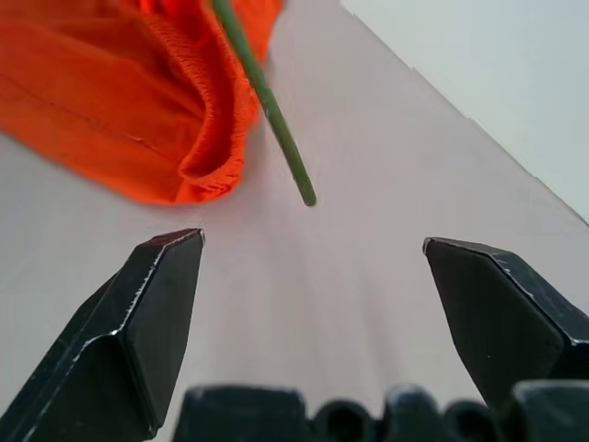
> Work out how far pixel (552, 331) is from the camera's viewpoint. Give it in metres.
approx. 0.058 metres
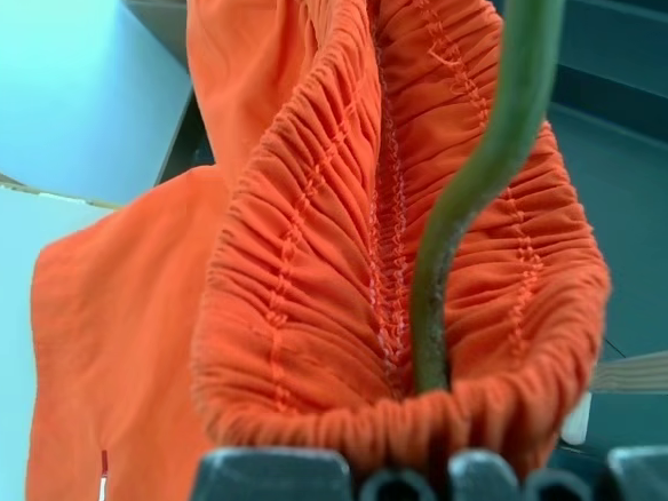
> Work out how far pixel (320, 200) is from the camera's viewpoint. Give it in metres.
approx. 0.101 metres
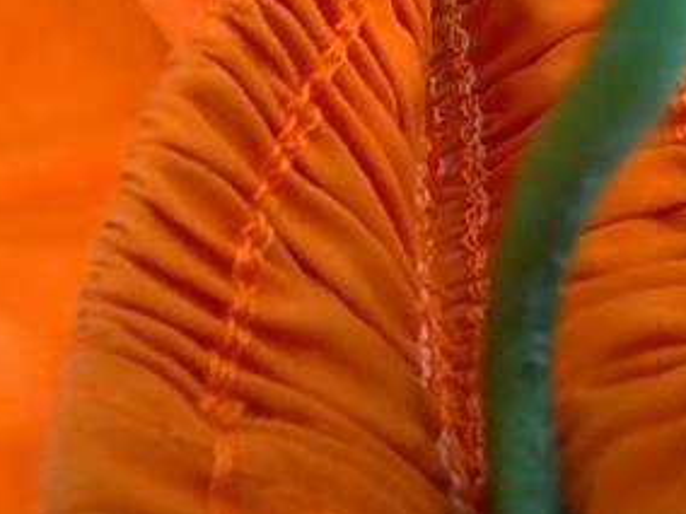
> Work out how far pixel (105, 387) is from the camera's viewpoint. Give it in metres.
approx. 0.100 metres
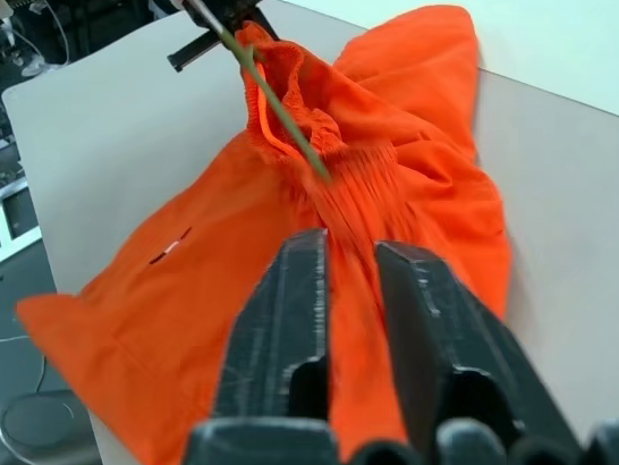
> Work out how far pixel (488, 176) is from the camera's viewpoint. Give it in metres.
approx. 0.291 metres
